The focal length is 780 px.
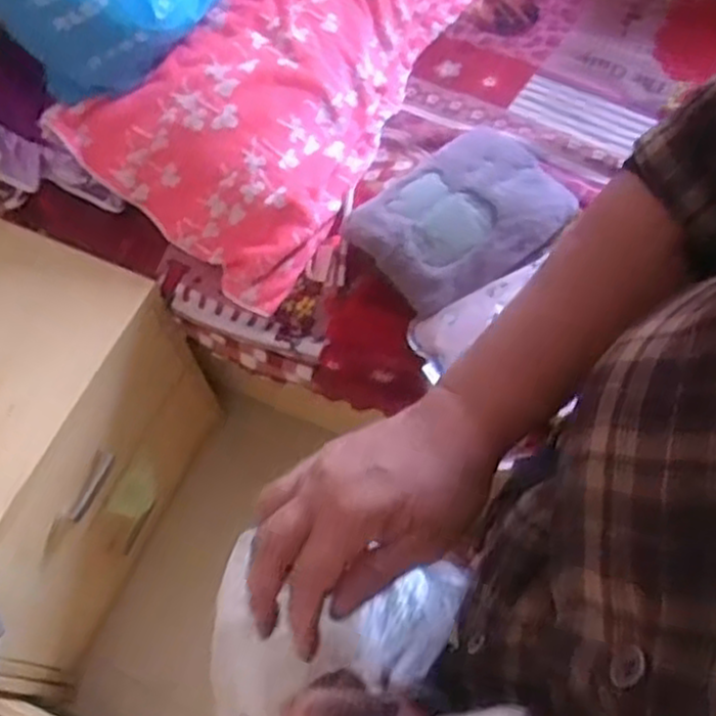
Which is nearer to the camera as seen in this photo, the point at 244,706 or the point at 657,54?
the point at 244,706

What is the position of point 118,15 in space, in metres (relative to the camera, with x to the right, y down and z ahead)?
(-0.268, -0.384, 0.905)

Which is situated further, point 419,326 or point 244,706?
point 419,326

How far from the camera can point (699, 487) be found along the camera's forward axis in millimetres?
218

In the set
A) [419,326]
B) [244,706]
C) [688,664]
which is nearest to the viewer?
[688,664]

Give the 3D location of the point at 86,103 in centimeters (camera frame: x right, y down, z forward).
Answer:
(-32.7, -30.6, 96.9)

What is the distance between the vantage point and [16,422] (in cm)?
91.8

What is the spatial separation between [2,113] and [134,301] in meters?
0.33

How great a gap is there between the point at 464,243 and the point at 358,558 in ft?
2.20

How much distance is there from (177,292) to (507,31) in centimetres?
63.9

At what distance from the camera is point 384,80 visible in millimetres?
1088

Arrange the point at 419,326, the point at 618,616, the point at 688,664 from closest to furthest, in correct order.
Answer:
1. the point at 688,664
2. the point at 618,616
3. the point at 419,326

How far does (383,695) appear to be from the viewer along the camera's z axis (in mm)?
338

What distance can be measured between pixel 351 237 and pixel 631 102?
1.549ft

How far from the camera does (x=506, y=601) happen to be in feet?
1.13

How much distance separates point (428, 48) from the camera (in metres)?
1.17

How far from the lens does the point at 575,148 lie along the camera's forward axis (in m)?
1.08

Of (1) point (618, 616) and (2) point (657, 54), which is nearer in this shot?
(1) point (618, 616)

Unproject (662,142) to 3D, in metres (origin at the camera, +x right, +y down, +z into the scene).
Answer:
(0.138, -0.097, 0.354)

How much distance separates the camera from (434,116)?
110.9cm

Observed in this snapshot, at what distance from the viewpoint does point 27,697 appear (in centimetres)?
109.0

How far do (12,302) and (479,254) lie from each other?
1.870ft

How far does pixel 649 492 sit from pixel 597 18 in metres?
1.14
